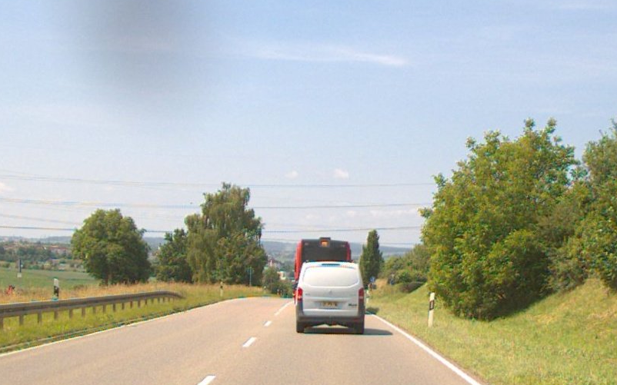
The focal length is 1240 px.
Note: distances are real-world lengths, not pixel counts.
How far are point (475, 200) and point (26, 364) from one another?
31.1 meters

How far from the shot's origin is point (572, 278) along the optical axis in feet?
146

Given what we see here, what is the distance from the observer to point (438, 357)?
76.3 feet

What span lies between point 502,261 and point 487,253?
0.67 m

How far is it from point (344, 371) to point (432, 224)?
3191 cm

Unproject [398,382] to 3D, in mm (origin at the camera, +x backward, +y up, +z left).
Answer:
(-17821, -2617, -1305)

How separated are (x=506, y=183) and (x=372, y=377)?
3184cm

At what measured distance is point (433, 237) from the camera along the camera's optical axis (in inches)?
2022

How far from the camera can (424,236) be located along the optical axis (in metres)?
52.0

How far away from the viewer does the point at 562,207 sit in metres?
47.2

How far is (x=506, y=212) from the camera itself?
4919 centimetres

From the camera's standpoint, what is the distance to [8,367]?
19800mm

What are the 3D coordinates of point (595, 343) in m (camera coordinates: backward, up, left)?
(-28.04, -3.28, -6.57)

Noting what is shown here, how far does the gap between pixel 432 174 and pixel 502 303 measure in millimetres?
5969

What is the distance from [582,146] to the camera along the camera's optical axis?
52.4 meters

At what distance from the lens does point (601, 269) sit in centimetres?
3835

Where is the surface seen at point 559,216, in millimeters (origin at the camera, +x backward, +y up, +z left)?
(-48134, -872, -9795)
